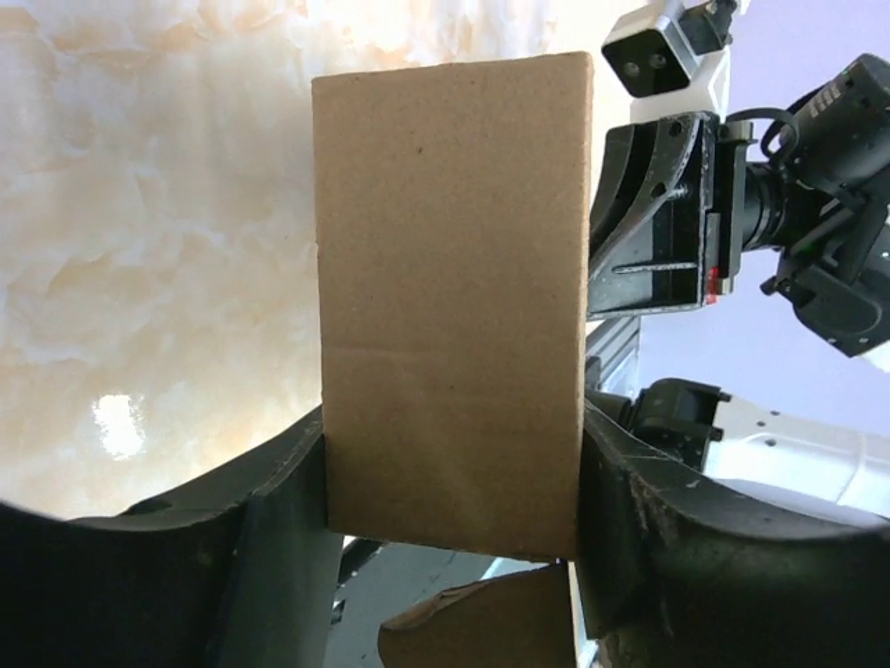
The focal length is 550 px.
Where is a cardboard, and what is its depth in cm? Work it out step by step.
Pixel: (452, 167)
Endpoints: (452, 64), (452, 547)
Apparent size = 547 − 64 = 483 px
Actual size ≈ 9.3 cm
Distance = focal length × actual size ÷ apparent size = 550 × 9.3 ÷ 483 = 10.6 cm
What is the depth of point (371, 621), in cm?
33.5
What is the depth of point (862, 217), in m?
0.308
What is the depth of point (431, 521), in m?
0.112
